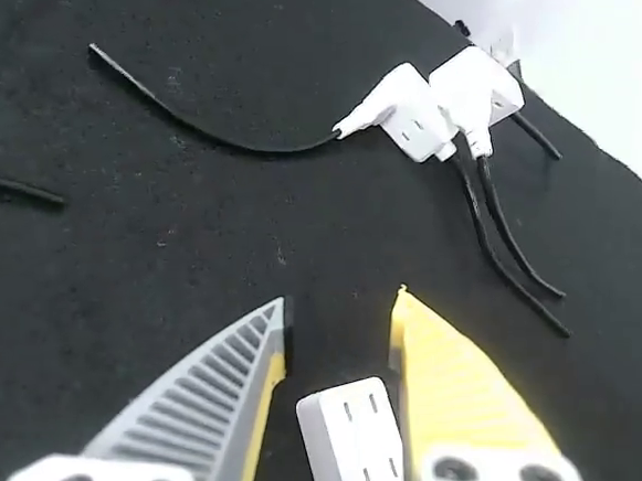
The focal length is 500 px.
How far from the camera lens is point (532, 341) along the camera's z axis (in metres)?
0.276

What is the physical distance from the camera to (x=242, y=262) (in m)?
0.197

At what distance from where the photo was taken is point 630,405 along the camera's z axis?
0.988 feet

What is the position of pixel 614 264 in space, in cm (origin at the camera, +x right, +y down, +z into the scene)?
(21.4, 1.7, 36.8)

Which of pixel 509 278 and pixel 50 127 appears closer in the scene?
pixel 50 127

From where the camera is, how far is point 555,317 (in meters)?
0.298

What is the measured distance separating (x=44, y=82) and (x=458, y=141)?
23.4 cm

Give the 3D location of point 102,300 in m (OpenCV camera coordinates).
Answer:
(-0.070, 0.019, 0.163)

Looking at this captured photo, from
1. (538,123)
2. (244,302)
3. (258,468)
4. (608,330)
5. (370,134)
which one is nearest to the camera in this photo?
(258,468)

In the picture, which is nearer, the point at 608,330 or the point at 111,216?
the point at 111,216

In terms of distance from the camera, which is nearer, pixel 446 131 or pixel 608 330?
pixel 446 131

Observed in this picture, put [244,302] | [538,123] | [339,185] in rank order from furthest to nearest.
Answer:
[538,123], [339,185], [244,302]

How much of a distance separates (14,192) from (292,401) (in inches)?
4.60

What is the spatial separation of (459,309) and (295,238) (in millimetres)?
96

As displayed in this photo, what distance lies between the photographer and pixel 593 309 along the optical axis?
0.325 meters

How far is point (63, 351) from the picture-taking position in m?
0.151

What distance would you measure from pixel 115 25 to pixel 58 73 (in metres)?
0.039

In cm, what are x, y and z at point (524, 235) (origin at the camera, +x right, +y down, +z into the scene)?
(12.8, -0.3, 31.9)

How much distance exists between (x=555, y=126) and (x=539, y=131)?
53 millimetres

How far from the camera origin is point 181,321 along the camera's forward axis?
0.174 m

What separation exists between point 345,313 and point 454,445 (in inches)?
5.28

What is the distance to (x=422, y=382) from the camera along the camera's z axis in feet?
0.323

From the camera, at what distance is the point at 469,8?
1.558 meters
